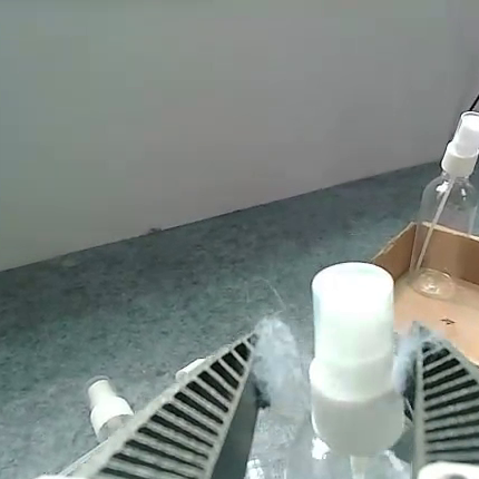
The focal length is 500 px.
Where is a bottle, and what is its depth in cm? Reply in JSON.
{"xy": [448, 205], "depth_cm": 37.4}
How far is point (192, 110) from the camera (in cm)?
45.4
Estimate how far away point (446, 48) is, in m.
0.58
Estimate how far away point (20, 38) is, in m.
0.36
